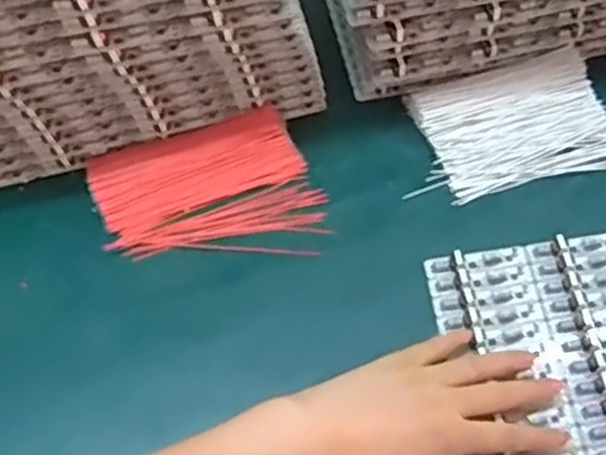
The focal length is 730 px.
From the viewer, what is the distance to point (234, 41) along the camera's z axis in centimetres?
50.9

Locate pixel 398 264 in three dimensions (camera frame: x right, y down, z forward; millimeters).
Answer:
(69, 27, 518)

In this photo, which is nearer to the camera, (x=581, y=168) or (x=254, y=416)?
(x=254, y=416)

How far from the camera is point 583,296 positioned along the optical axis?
0.49 meters

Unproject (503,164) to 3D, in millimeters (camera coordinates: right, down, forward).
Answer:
(154, -49, 547)

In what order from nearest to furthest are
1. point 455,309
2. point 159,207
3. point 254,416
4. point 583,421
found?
point 254,416 → point 583,421 → point 455,309 → point 159,207

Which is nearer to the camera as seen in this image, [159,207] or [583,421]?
[583,421]

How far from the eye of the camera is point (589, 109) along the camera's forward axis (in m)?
0.57

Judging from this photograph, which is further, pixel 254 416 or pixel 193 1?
pixel 193 1

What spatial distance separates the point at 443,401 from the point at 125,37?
0.31 meters

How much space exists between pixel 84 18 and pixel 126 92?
0.07 m

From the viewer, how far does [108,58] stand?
1.655ft

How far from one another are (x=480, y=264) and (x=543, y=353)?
0.08 meters

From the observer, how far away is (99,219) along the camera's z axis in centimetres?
56.2

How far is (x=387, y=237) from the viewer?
0.53m

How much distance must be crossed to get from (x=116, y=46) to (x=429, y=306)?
270mm

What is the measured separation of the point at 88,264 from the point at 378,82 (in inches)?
10.13

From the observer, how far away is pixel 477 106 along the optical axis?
1.860 ft

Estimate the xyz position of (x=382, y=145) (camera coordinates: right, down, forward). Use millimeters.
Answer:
(64, -65, 576)

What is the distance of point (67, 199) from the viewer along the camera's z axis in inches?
22.67

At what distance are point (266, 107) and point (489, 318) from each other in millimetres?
239

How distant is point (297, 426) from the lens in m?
0.39

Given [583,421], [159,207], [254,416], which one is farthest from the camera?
[159,207]
